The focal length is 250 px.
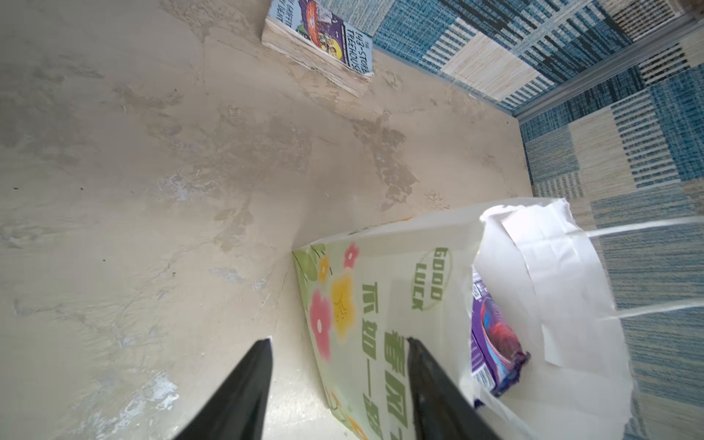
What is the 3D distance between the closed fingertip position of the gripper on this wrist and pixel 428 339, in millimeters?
55

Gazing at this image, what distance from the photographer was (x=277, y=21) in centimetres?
38.0

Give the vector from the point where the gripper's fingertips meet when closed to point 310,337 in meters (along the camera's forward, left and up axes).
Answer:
(0.244, 0.037, -0.110)

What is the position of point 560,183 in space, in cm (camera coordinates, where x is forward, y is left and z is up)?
(69.1, -62.9, 7.8)

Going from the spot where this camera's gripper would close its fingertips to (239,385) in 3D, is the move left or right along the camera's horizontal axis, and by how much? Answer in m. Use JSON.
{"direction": "left", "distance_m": 0.027}

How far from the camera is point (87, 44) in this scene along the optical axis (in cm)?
29.8

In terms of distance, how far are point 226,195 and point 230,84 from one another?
0.162m

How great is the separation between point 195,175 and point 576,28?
2.692ft

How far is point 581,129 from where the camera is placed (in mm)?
660

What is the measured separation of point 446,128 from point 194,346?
24.17 inches

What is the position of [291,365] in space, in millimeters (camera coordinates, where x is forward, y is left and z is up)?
(321, 60, -185)

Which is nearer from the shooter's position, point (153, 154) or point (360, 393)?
point (360, 393)

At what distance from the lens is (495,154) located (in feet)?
2.167

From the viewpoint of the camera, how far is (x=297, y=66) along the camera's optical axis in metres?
0.429

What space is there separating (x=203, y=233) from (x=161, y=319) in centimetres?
9.8

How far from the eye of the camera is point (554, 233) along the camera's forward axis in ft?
0.740

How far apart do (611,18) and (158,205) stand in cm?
91.4

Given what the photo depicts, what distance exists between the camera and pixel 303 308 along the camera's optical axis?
342 millimetres

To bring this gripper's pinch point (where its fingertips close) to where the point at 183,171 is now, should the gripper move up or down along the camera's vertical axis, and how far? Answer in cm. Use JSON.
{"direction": "up", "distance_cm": 10.1}

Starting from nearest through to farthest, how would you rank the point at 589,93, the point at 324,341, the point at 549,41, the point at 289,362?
the point at 324,341 → the point at 289,362 → the point at 549,41 → the point at 589,93

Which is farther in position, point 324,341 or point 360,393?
point 324,341

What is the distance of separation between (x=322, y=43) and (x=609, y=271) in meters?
0.806

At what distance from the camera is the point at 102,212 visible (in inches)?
10.63

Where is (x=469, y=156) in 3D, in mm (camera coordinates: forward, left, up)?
(603, -324, 131)

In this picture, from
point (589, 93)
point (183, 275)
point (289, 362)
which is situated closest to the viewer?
point (183, 275)

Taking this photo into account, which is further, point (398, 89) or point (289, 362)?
point (398, 89)

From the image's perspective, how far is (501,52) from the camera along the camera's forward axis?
59.7 cm
